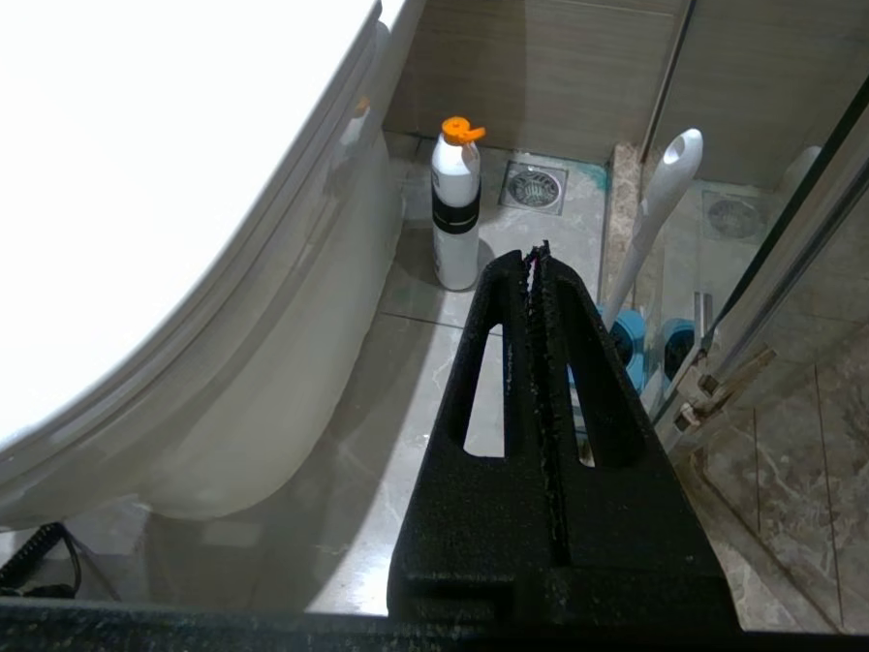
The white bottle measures 6 cm across.
